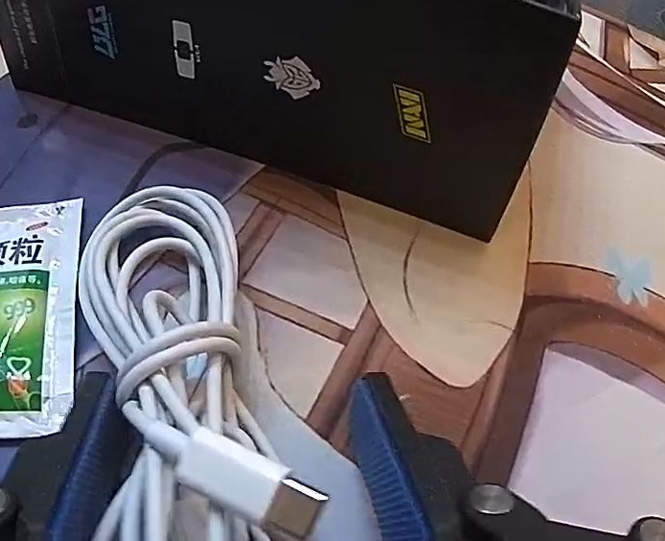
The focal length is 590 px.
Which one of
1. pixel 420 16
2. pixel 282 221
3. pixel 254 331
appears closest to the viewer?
pixel 420 16

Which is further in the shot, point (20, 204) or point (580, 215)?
point (580, 215)

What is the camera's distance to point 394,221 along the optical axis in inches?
6.64

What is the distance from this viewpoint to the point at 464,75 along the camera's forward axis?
12.9cm

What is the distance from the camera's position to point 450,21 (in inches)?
4.71

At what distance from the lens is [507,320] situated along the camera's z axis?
0.501 ft

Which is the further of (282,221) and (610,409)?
(282,221)

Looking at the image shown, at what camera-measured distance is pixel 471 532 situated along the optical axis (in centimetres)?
7.9

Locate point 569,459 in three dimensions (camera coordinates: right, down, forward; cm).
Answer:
(5.9, 4.6, 13.1)

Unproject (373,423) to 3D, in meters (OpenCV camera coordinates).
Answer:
(0.008, 0.029, 0.110)

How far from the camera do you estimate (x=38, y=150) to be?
171 millimetres

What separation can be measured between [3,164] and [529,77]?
6.19 inches

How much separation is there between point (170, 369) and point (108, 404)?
0.046 feet

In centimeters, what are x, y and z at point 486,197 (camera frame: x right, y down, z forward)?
(4.2, -1.9, 15.5)

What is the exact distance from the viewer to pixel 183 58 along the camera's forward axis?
0.153m

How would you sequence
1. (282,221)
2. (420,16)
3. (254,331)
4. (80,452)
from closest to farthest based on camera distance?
1. (80,452)
2. (420,16)
3. (254,331)
4. (282,221)

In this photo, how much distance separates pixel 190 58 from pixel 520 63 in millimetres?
88

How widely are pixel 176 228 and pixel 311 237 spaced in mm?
38

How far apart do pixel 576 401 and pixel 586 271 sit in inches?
1.70

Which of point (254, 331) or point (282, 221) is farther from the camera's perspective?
point (282, 221)

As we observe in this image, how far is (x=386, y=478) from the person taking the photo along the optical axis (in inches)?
3.88

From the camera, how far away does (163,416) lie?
101 millimetres

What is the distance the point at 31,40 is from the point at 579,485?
20.9cm
